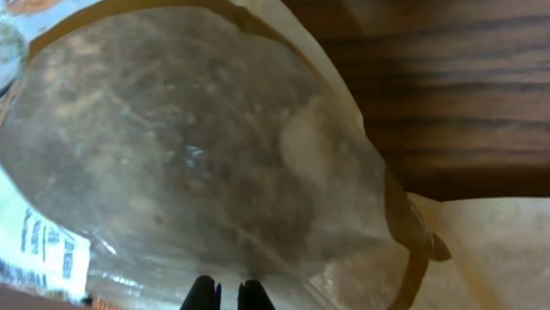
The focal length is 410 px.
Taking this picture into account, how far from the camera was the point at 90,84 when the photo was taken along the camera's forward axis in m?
0.072

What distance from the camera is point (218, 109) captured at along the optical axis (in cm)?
7.3

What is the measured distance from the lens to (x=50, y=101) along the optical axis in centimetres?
7.4

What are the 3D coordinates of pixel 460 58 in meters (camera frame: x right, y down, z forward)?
(0.047, -0.025, 0.108)

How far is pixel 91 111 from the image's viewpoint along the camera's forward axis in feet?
0.241

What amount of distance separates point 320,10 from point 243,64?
1.74 inches

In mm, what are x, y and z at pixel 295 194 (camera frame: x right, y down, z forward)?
(4, 8, 79)

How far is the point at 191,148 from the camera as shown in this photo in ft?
0.243

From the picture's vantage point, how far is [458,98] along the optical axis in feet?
0.367

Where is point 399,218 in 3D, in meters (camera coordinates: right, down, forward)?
(0.025, 0.013, 0.086)

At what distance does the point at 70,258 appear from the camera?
89 mm

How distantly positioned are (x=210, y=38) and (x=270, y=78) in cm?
1.3

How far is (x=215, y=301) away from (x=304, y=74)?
48mm

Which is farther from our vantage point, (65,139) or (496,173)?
(496,173)

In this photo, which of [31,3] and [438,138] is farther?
[438,138]

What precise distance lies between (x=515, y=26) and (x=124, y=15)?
9.1 centimetres

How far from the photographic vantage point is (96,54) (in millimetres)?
71

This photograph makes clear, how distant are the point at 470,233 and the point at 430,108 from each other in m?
0.035

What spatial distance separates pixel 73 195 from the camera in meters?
0.080

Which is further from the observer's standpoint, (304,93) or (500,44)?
(500,44)

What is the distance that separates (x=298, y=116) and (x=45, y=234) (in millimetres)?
62
